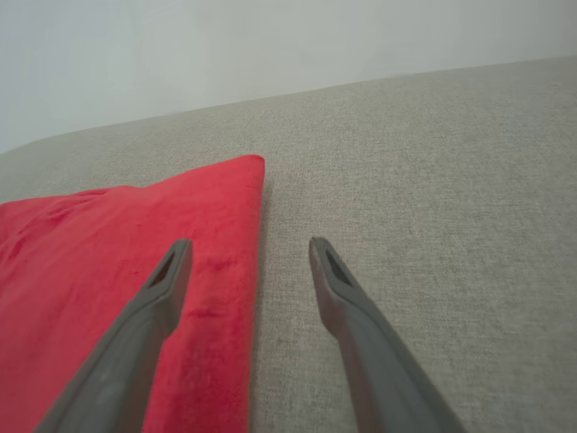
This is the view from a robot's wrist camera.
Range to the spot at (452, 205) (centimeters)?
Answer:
Roughly 16.6 centimeters
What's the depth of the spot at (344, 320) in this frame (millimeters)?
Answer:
Roughly 79 millimeters
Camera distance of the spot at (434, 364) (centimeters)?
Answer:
Roughly 10.9 centimeters
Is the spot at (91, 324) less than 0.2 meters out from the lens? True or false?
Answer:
True
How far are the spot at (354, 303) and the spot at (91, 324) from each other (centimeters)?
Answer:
Roughly 11.4 centimeters
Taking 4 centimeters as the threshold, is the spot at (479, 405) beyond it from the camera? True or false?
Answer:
True
